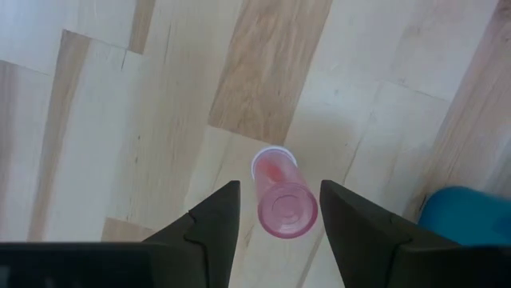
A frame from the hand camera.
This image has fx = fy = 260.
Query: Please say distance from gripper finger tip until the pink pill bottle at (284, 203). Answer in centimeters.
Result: Roughly 1.7 cm.
